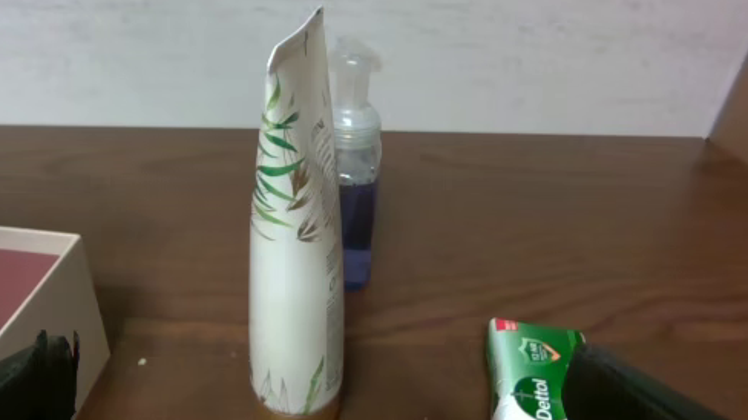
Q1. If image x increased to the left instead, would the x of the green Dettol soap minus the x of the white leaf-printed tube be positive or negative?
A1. Negative

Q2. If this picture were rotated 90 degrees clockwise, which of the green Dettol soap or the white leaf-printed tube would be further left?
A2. The green Dettol soap

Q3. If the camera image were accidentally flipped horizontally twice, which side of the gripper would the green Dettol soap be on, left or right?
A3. Right

